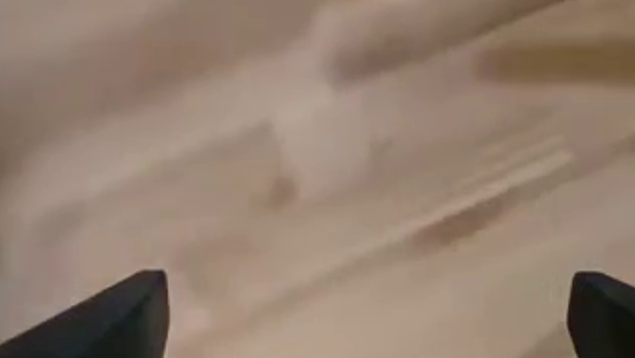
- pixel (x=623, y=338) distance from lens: 9.0 centimetres.
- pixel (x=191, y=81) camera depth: 33.1 centimetres.
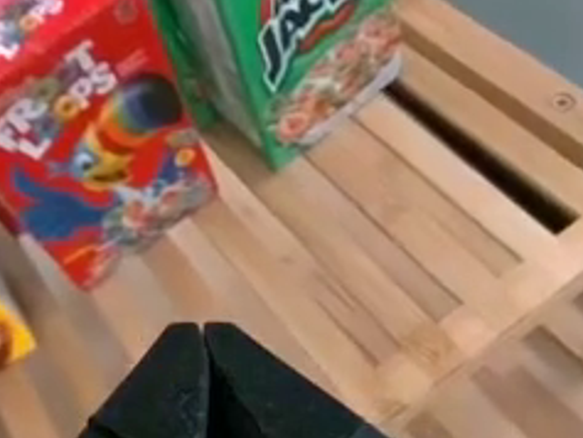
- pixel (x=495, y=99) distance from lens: 35.2 centimetres.
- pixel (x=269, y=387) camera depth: 8.4 centimetres.
